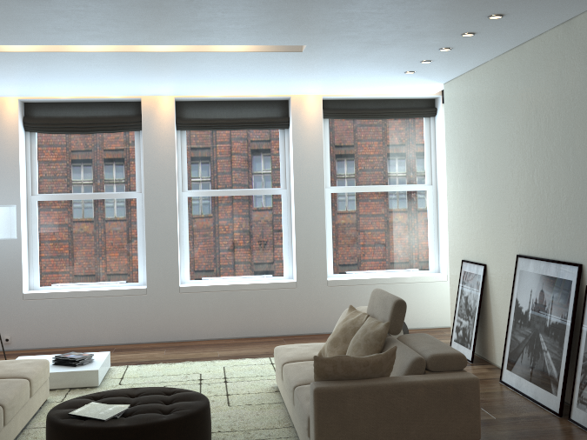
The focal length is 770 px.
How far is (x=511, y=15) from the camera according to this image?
18.4 feet

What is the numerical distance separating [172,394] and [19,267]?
4604 mm

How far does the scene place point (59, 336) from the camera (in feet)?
30.8

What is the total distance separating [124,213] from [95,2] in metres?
5.03

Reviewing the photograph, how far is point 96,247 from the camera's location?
975cm

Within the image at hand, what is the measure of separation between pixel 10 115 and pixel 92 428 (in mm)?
5676

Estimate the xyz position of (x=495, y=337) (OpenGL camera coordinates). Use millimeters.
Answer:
(1986, -1159, -7569)

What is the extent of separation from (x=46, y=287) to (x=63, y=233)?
2.29ft

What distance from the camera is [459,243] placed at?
28.0 ft

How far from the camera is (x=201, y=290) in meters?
9.57

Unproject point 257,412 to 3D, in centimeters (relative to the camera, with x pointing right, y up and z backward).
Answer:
(-28, -151, -612)

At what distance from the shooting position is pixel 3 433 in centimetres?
524

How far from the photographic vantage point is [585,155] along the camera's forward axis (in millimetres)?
5624

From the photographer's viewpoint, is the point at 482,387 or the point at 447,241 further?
the point at 447,241

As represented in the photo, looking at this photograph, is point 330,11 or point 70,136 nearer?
point 330,11

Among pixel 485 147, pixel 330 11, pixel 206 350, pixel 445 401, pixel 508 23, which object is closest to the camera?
pixel 445 401

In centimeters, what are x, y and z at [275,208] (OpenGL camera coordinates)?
(-24, 15, -1000)

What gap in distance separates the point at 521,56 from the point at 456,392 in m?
3.42

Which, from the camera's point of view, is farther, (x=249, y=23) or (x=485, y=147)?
(x=485, y=147)

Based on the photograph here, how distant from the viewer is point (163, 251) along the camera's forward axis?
952cm

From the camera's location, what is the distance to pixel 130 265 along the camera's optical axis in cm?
980

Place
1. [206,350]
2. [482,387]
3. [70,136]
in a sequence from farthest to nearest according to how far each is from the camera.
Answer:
1. [70,136]
2. [206,350]
3. [482,387]

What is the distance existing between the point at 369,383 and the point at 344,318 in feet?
5.65
